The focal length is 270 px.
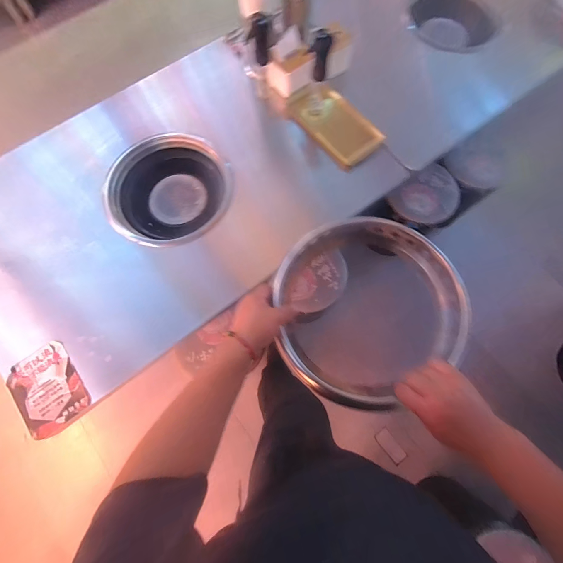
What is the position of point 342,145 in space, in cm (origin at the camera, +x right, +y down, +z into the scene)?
(23.2, -52.0, 104.0)

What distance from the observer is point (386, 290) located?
47.82 inches

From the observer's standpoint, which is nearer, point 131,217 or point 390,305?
point 131,217

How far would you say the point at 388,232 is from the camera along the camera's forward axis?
0.520 meters

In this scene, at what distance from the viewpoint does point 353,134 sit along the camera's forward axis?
3.298 feet

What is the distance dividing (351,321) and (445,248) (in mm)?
1275

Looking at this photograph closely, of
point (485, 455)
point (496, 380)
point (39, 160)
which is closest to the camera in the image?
point (485, 455)

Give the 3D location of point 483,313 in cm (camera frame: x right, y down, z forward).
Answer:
(147.7, 23.5, 199.0)

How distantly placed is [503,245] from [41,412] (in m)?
2.495

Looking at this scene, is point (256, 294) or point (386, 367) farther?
point (386, 367)

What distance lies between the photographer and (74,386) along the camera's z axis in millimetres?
669

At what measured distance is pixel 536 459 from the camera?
0.337 meters

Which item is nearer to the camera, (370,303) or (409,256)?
(409,256)

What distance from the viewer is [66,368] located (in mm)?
682

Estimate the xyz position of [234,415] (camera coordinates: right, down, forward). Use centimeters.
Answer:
(-22.6, 64.0, 129.6)

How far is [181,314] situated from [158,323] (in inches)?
8.35

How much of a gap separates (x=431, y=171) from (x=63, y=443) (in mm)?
2060

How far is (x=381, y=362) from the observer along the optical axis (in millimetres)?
1229

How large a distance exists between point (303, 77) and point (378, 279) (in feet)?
2.671

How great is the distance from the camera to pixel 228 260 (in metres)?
2.469

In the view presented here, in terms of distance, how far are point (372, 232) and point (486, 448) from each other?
1.216 ft

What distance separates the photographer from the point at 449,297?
49.2 centimetres

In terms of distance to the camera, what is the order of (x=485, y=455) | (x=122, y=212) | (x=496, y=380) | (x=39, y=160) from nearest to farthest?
(x=485, y=455) → (x=122, y=212) → (x=39, y=160) → (x=496, y=380)
